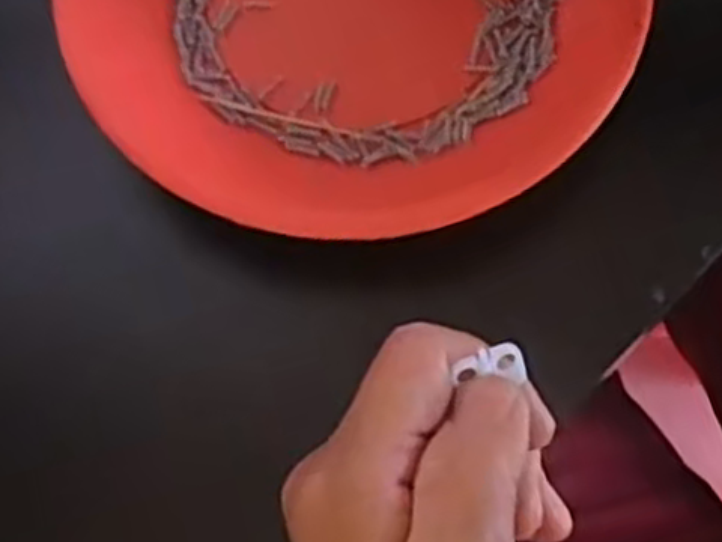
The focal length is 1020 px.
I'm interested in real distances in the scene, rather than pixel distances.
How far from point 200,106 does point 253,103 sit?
18 mm

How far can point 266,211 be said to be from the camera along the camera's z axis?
0.315m

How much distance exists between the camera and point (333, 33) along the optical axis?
357 mm

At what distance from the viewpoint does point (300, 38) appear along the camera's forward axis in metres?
0.357

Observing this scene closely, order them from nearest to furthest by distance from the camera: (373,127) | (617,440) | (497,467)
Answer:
1. (497,467)
2. (373,127)
3. (617,440)

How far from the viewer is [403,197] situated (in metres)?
0.320

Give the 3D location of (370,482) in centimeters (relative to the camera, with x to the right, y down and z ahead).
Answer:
(0.3, 4.6, 23.4)

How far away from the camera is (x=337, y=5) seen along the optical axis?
361 mm

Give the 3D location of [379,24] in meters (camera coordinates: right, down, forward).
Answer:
(0.007, -0.088, 0.357)

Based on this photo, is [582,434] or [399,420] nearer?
[399,420]

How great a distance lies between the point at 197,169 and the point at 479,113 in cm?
9.4

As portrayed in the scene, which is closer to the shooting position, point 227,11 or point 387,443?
point 387,443

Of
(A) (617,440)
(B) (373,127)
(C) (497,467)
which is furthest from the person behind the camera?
(A) (617,440)

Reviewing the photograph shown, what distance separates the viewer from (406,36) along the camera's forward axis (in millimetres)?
354

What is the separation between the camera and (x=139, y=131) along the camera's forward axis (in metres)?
0.327

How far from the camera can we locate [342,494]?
0.235m

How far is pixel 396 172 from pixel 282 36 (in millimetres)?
70

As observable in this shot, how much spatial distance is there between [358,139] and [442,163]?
30mm

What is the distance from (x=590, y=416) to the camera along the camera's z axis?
56.3 centimetres

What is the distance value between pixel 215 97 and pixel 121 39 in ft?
0.120

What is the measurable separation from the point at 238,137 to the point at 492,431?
0.148 meters

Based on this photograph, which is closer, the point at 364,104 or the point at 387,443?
the point at 387,443

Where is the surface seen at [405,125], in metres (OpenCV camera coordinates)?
(0.015, -0.049, 0.342)
